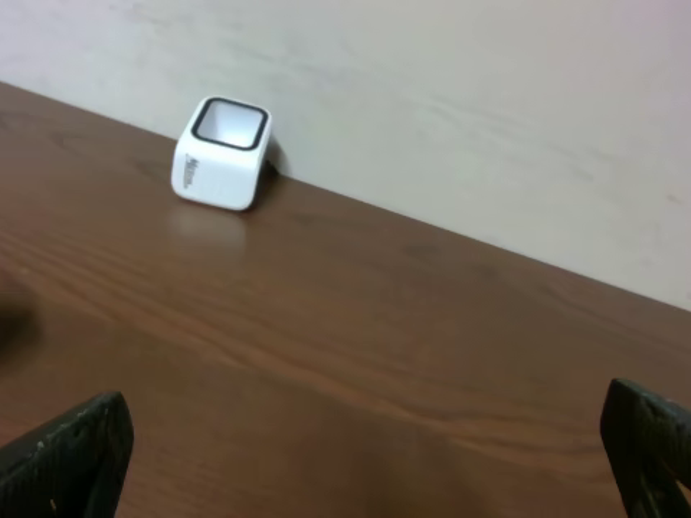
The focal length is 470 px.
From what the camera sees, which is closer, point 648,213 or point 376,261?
point 376,261

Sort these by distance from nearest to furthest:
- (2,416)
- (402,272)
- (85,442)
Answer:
(85,442) → (2,416) → (402,272)

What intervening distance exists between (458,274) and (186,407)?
1.093 ft

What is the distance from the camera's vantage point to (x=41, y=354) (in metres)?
0.29

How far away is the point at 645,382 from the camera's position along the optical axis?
0.44 m

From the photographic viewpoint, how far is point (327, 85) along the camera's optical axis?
571 mm

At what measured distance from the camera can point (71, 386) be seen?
10.97 inches

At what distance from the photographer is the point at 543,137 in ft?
1.79

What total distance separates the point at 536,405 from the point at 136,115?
23.77 inches

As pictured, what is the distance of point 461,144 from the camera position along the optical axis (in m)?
0.57

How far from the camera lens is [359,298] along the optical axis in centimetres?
43.4

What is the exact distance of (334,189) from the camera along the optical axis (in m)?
0.63

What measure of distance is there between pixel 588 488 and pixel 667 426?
28.9 cm

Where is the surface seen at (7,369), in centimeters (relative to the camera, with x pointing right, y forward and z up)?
(-19.9, 27.9, -6.5)

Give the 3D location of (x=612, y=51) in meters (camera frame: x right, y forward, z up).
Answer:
(0.289, 0.491, 0.225)

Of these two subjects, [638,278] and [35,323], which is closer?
[35,323]

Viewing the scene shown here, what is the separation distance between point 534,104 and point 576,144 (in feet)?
0.23

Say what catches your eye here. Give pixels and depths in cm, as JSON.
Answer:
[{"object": "scanner", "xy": [222, 154], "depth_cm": 48.3}]
